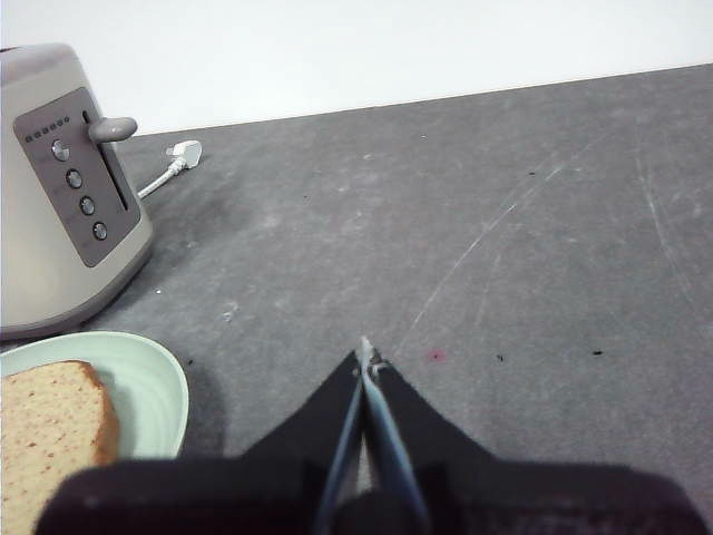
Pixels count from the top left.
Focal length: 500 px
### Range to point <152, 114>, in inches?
Close to 32.0 in.

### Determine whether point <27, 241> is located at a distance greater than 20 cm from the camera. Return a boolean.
true

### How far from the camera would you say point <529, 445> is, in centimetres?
It's about 24.3 cm away.

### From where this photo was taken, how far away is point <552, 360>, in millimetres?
Maybe 284 mm.

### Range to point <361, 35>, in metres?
Its depth is about 0.710 m.

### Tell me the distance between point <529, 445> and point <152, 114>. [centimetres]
It's about 78.3 cm.

